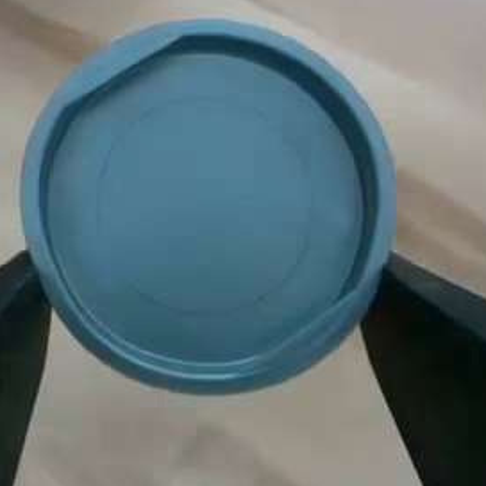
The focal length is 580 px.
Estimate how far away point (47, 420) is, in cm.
20.7
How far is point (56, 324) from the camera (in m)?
0.21
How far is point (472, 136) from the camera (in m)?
0.20
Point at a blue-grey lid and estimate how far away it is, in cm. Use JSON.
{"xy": [209, 170], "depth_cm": 10.5}
